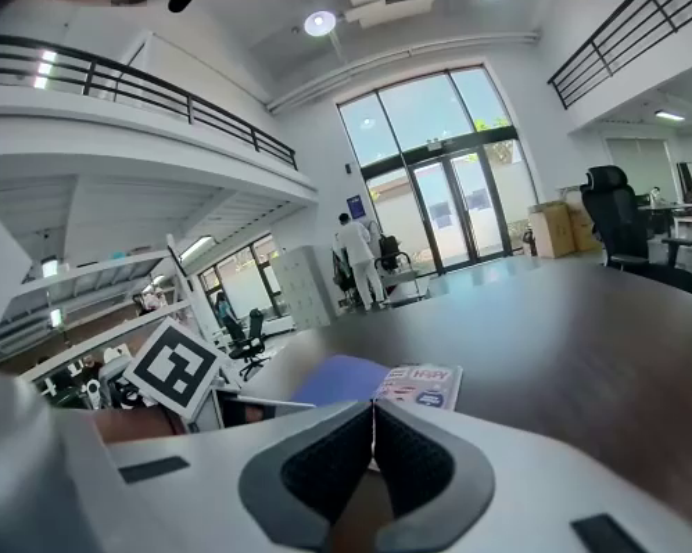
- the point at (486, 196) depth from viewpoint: 380 centimetres
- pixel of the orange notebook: no orange notebook in this image
